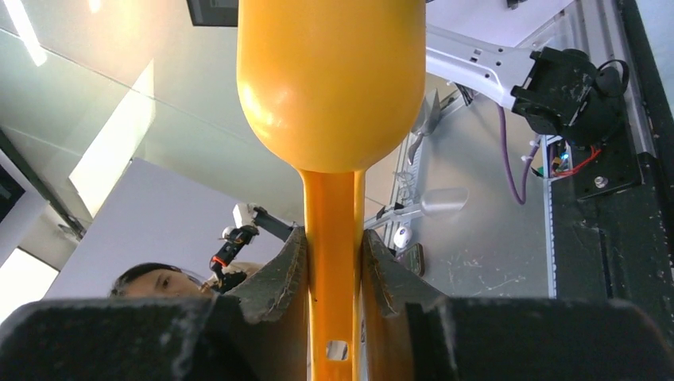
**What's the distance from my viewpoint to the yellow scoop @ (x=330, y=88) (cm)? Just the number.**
9

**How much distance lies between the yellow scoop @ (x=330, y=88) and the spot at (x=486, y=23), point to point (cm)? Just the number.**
75

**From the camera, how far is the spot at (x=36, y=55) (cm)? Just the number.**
140

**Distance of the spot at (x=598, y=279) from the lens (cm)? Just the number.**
39

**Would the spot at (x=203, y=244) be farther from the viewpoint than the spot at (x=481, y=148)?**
Yes

